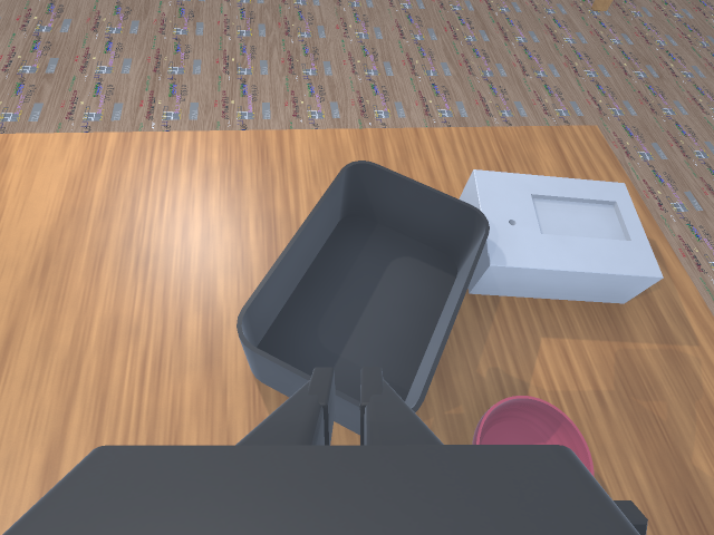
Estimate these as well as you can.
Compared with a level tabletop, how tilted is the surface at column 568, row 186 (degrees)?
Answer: 0°
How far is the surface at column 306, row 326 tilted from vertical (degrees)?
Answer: 90°
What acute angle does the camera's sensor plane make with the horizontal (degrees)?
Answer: 31°
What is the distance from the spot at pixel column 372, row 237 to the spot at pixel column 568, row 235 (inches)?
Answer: 6 inches
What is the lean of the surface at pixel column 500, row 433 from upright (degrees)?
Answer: 90°
